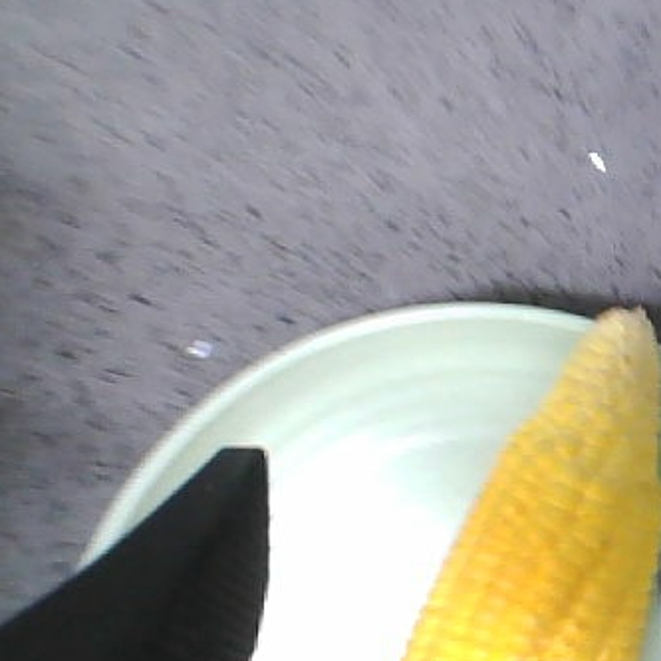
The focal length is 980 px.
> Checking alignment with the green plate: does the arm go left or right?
left
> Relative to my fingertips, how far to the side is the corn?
Should be 1.1 centimeters right.
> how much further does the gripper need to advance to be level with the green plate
That'd be 11.9 centimeters.
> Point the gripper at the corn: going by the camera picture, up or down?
The gripper should go down.
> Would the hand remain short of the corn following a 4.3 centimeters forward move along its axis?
Yes.
